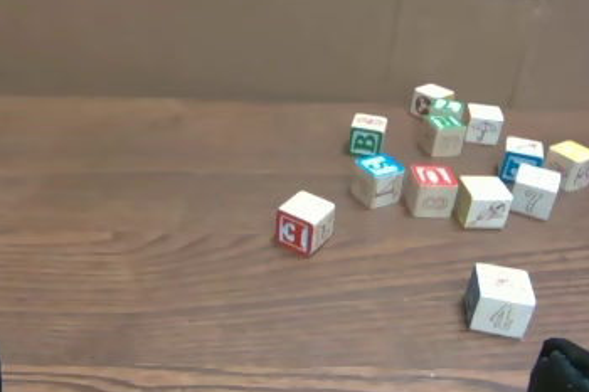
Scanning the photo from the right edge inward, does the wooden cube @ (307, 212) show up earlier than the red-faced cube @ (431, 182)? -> No.
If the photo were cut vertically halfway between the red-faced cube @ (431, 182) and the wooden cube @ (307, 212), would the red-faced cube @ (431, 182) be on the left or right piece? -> Right.
